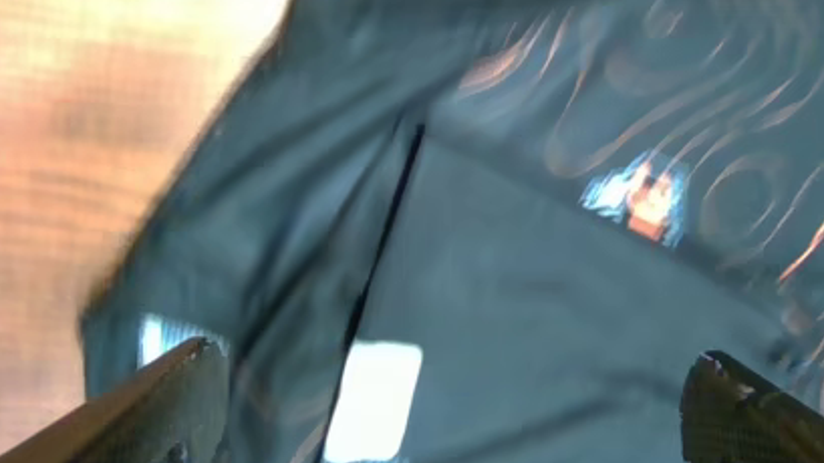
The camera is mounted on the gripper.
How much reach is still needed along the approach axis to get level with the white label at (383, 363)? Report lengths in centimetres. 11 centimeters
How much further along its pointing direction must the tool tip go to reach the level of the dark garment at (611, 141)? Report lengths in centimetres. 18 centimeters
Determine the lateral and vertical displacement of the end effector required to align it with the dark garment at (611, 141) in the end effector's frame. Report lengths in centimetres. Right by 7 centimeters / down by 5 centimeters
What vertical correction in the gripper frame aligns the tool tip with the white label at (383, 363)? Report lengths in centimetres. Down by 11 centimeters
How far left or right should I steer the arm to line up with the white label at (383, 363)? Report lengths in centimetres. Left by 3 centimeters
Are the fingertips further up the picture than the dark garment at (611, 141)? No
